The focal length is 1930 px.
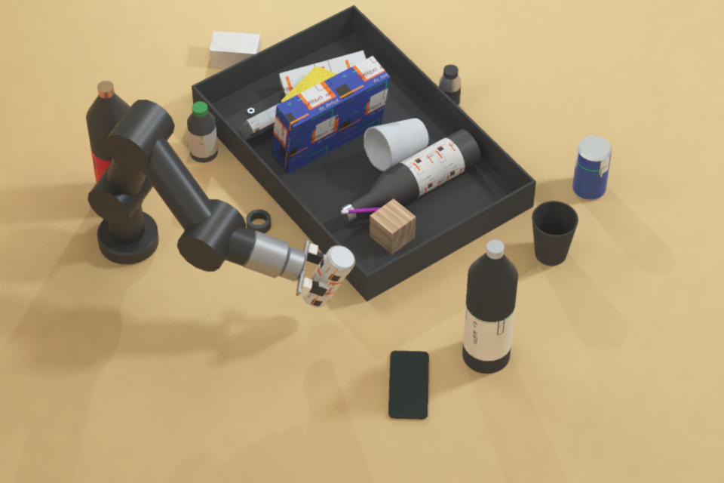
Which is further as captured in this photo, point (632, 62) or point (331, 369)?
point (632, 62)

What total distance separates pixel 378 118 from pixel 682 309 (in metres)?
0.726

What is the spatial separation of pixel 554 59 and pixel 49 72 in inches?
41.23

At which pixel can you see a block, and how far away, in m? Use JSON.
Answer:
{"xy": [392, 226], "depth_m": 3.638}

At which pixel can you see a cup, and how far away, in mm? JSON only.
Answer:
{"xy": [394, 142], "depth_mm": 3716}

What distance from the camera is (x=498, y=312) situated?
3.360 metres

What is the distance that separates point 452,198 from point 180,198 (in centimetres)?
61.9

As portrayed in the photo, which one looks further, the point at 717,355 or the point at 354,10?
the point at 354,10

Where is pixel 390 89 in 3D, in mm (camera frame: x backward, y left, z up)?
(-3951, -58, 311)

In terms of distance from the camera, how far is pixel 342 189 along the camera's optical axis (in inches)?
148.78

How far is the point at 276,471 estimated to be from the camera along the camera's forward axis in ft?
11.050

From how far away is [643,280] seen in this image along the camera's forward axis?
3639mm

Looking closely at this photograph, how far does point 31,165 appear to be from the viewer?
382.1 centimetres

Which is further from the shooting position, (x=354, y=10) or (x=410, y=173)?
(x=354, y=10)

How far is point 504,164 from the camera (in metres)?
3.764

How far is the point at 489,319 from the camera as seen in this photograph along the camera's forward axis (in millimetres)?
3376

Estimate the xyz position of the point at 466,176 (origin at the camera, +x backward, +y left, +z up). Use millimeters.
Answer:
(-3801, -206, 129)

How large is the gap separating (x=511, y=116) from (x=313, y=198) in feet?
1.497

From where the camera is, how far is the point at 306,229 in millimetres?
3694
